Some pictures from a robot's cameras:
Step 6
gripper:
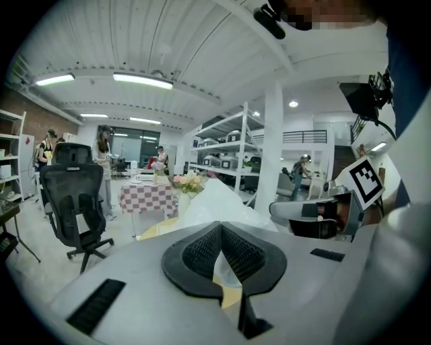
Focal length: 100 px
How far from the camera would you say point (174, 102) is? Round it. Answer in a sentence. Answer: In this image, the depth of point (174, 102) is roughly 2.8 m.
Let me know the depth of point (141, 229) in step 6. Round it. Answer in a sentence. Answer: Relative to the camera, point (141, 229) in step 6 sits at a depth of 1.4 m.
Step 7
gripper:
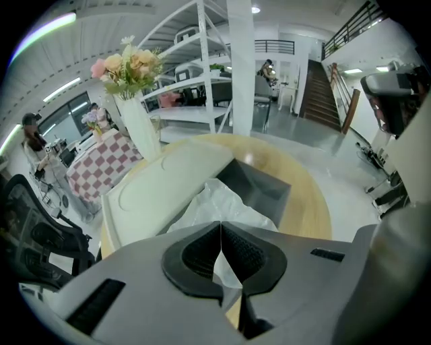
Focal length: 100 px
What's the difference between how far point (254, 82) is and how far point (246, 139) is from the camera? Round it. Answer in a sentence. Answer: The distance from the camera to point (254, 82) exceeds that to point (246, 139) by 0.7 m.
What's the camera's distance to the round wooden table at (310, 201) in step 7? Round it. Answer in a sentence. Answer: The depth of the round wooden table at (310, 201) in step 7 is 0.2 m.
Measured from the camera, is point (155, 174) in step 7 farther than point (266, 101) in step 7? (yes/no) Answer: No.
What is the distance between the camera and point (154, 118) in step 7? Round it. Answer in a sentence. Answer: The camera's distance to point (154, 118) in step 7 comes out to 1.5 m.
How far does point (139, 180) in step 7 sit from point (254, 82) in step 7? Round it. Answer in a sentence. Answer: From point (254, 82) in step 7 to point (139, 180) in step 7 it is 1.7 m.
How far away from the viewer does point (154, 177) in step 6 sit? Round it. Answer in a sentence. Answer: The camera sees point (154, 177) in step 6 at a depth of 1.3 m.
